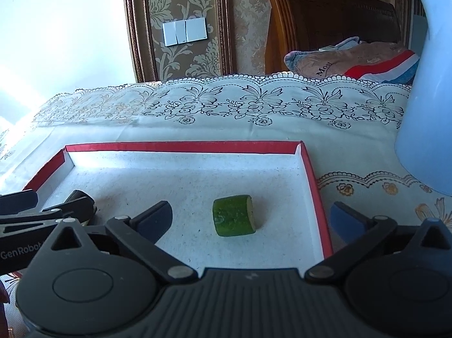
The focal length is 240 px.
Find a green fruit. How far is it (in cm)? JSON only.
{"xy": [234, 219], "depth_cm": 17.4}
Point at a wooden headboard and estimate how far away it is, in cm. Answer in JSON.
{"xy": [312, 15], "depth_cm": 110.1}
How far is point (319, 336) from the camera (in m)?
0.035
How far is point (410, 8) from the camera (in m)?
2.217
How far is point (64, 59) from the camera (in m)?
0.627
